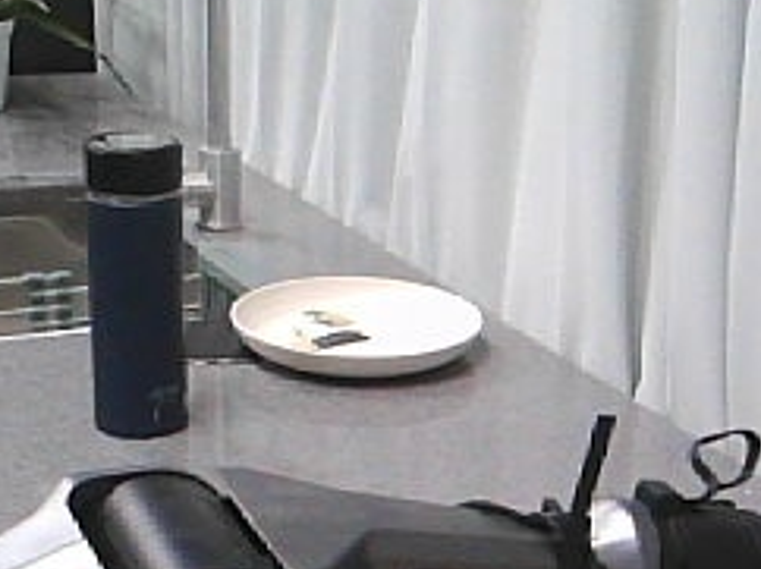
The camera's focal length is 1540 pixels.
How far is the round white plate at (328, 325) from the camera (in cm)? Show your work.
Real span ≈ 21.2 cm
Opposite edges: (237, 326), (479, 326)
Span in the image = 479 - 237 = 242 px
Distance from the camera = focal length × real span / span in the image = 1540 × 21.2 / 242 = 134.9 cm
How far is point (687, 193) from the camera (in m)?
1.182
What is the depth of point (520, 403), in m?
1.273
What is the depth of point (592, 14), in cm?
125.3
